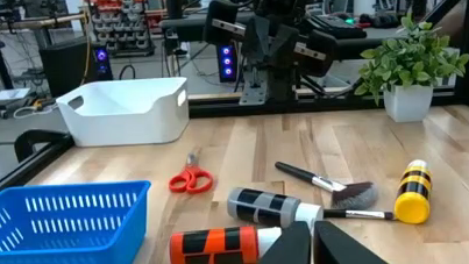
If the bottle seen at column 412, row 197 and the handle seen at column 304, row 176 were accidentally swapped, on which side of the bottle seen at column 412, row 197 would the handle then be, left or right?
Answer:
right
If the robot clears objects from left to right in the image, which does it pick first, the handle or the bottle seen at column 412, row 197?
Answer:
the handle
